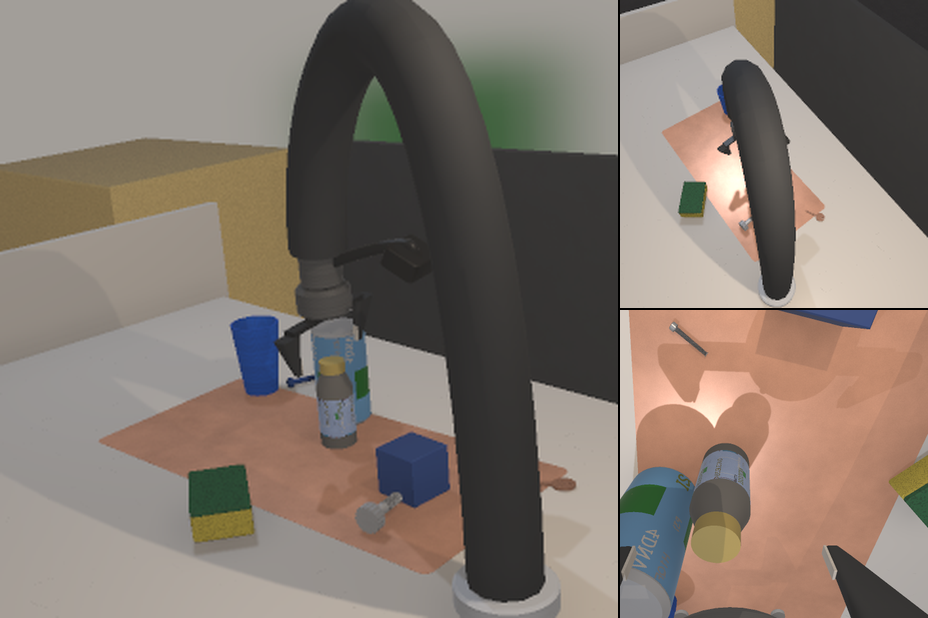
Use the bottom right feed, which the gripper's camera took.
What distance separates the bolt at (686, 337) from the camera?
7.7 inches
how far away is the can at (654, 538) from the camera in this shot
6.8 inches
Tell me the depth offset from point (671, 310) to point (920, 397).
2.0 inches
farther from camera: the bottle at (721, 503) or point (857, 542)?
point (857, 542)
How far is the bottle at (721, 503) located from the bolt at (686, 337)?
4.9 inches
